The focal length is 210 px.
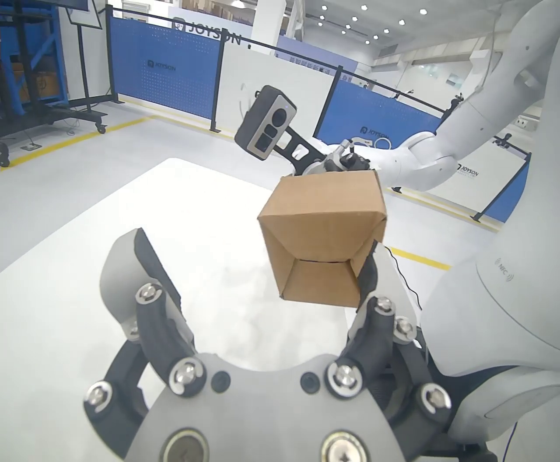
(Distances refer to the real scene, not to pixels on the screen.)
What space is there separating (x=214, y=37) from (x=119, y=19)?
4.070 feet

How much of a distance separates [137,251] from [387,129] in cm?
336.5

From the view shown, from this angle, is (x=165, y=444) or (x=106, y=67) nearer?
(x=165, y=444)

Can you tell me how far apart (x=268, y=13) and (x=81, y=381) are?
477.2cm

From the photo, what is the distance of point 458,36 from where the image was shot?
3748 millimetres

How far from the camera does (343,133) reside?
9.167 feet

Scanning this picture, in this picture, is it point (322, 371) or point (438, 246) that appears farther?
point (438, 246)

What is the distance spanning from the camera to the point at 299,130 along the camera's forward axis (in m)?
2.847

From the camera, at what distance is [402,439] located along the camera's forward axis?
51 millimetres

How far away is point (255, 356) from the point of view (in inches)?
12.71

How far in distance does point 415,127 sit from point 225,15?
362.8cm

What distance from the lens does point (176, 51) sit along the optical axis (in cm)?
248.8

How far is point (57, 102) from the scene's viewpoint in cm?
204.6

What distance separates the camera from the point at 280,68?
244.1cm

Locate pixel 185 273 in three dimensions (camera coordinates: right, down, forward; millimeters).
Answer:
(-158, 73, 399)

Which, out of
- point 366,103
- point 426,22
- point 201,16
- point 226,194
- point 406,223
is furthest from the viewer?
point 426,22

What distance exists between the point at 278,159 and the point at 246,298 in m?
2.602

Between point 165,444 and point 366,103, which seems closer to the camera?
point 165,444

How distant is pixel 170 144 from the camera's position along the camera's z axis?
228.6 cm

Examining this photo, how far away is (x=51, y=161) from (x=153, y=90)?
6.455ft

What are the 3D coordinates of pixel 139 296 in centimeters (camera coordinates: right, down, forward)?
(-4.7, 2.3, 7.5)

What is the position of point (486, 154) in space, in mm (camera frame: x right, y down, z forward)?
(3037, -1117, 2677)

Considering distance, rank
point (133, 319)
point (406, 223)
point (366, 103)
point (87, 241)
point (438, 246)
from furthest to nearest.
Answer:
point (366, 103), point (406, 223), point (438, 246), point (87, 241), point (133, 319)
